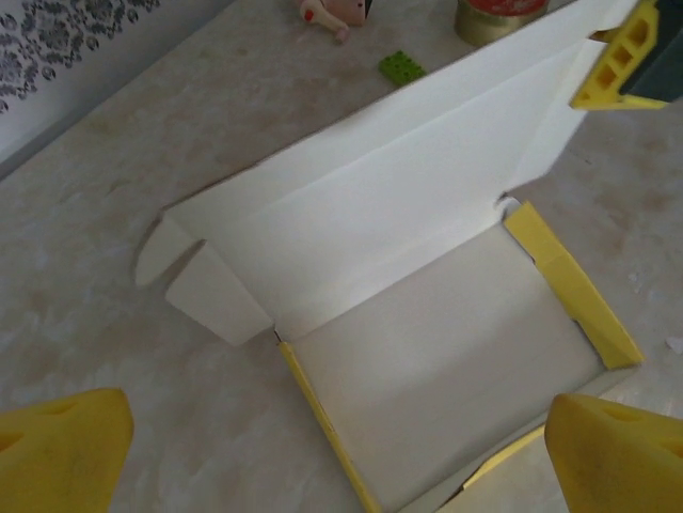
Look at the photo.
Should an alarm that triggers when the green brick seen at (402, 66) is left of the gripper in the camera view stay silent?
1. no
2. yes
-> 2. yes
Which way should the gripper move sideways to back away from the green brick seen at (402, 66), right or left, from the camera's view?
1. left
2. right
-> 1. left
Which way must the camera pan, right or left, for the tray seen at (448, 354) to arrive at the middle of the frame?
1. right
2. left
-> 1. right
